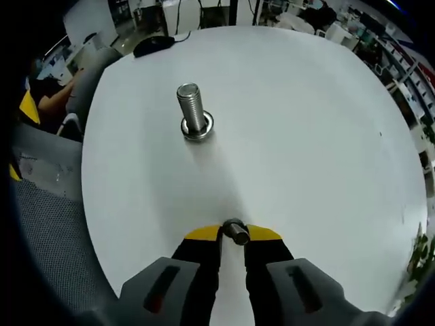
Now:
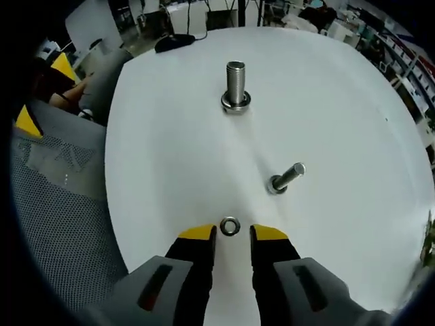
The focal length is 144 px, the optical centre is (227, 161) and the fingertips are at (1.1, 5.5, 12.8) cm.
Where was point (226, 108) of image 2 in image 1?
[186, 136]
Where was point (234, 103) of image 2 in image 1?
[195, 130]
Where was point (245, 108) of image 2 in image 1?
[209, 133]
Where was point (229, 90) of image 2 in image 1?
[186, 117]
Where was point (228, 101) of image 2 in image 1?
[188, 128]
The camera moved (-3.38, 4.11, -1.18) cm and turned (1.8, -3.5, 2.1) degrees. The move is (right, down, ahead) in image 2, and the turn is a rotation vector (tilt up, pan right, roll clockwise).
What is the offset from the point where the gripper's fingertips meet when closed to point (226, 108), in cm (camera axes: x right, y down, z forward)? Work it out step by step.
Same point in image 1: (186, 136)
Lens distortion: small
Corrected for the turn = (186, 136) rotated by (-1.8, 3.5, -2.1) degrees = (195, 142)
Parallax in y = 142 - 108 = 34 px
Pixels from centre = 142 - 161 = -19 px
Depth = (focal length · move down - pixels from centre · move ahead) / parallax = (144 · 4.11 - (-19) · (-1.18)) / 34 = (591.84 - 22.42) / 34 = 569.42 / 34 = 16.7 cm
Right of the camera ≈ -0.1 cm
Down from the camera ≈ -6.6 cm
Offset = (right, down, depth) - fingertips = (-0.1, -6.6, 16.7) - (1.1, 5.5, 12.8) = (-1.2, -12.1, 3.9) cm
Would closing now pinch that exact spot? no
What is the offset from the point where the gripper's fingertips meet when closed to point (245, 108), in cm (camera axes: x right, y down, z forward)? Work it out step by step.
Same point in image 1: (209, 133)
Lens distortion: too large to triangulate
Depth ≈ 16.2 cm
Right of the camera ≈ 2.1 cm
Down from the camera ≈ -6.4 cm
Offset = (right, down, depth) - fingertips = (2.1, -6.4, 16.2) - (1.1, 5.5, 12.8) = (1.0, -11.9, 3.4) cm
Would closing now pinch that exact spot? no
